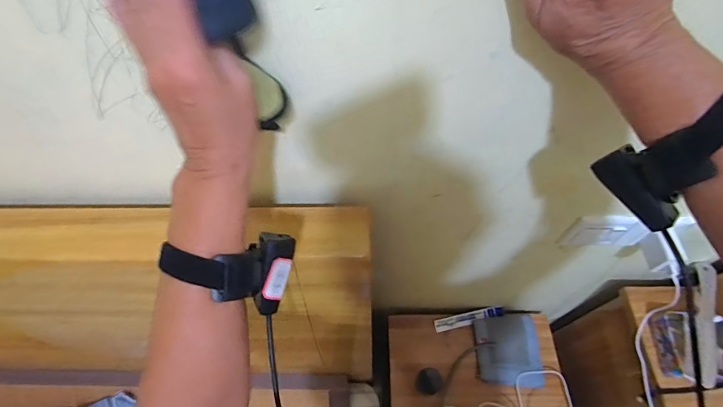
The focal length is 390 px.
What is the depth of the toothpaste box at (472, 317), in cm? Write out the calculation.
Edges: (434, 327), (503, 309)
Physical span ≈ 18.0 cm
Apparent span = √((503 − 434)² + (327 − 309)²) = 71 px
Depth = focal length × physical span ÷ apparent span = 390 × 18.0 ÷ 71 = 98.9 cm
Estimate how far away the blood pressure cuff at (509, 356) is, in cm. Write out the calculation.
Edges: (508, 314), (509, 386)
Physical span ≈ 17.3 cm
Apparent span = √((509 − 508)² + (386 − 314)²) = 72 px
Depth = focal length × physical span ÷ apparent span = 390 × 17.3 ÷ 72 = 93.7 cm
